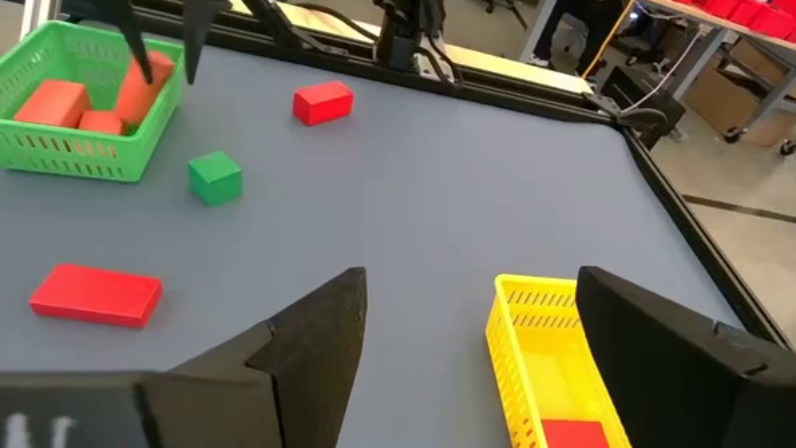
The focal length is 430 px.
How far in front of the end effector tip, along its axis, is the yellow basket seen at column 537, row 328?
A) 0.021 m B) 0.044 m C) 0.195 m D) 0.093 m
C
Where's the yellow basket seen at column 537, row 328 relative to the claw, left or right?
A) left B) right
B
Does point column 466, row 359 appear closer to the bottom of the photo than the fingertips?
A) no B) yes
B
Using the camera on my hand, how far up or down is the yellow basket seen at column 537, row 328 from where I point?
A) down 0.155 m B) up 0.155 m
A
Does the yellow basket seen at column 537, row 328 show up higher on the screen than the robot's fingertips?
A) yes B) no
B
